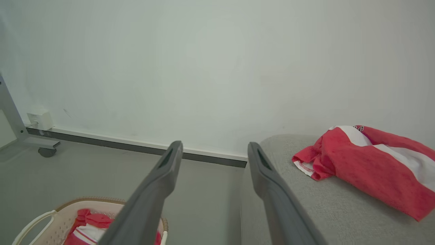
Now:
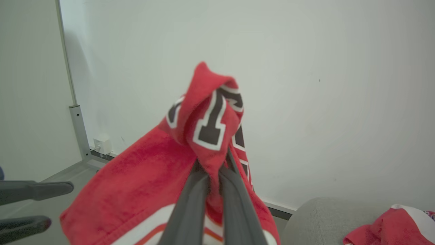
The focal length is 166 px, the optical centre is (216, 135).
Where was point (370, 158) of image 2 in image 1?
[313, 102]
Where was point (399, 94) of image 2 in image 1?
[336, 40]
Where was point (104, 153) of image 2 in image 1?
[45, 129]
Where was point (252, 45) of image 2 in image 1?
out of view
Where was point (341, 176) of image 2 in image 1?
[290, 121]
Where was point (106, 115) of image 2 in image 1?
[37, 83]
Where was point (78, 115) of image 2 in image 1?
[1, 83]
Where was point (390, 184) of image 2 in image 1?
[329, 124]
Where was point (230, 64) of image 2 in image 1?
[181, 10]
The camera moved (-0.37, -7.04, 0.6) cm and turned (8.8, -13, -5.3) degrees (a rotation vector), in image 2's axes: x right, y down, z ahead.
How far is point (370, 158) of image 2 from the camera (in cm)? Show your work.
Match in image 1: (313, 102)
Lens distortion: too large to triangulate
Depth ≈ 52.4 cm
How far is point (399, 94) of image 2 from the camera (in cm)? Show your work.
Match in image 1: (336, 40)
Lens distortion: too large to triangulate
Depth ≈ 44.1 cm
